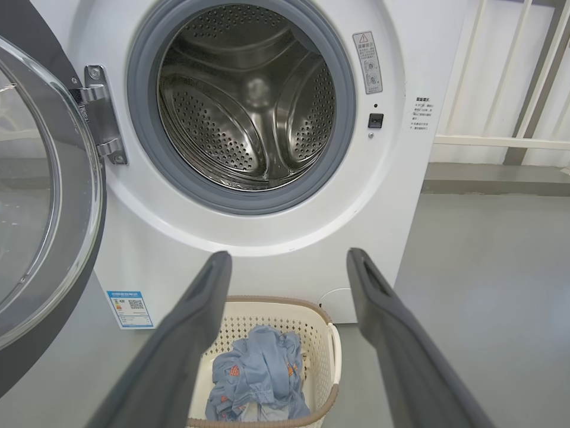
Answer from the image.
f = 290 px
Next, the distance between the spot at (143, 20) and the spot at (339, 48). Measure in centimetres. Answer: 24.9
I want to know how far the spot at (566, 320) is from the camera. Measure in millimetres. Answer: 667
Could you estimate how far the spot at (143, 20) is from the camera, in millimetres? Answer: 356
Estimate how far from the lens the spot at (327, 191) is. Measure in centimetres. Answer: 49.0
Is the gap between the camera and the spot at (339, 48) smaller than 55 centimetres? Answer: Yes.
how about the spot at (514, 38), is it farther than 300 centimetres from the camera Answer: No.
